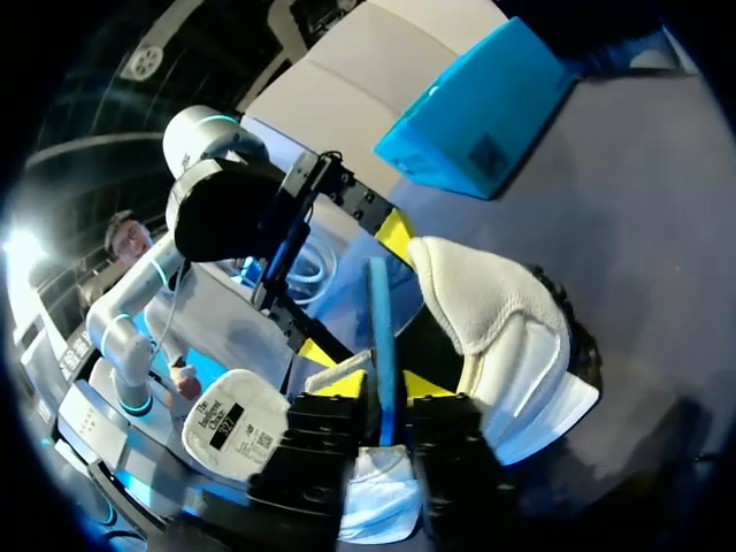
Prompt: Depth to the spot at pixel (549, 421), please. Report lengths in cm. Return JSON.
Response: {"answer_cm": 8.5}

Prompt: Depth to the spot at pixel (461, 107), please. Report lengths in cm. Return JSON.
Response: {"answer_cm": 21.2}

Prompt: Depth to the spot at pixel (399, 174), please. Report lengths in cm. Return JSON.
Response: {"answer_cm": 164.9}

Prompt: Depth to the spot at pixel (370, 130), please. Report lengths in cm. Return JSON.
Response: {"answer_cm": 151.6}

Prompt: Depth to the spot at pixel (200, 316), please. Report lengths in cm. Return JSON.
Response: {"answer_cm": 64.8}

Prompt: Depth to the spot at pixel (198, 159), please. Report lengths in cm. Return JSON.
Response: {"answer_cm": 14.2}

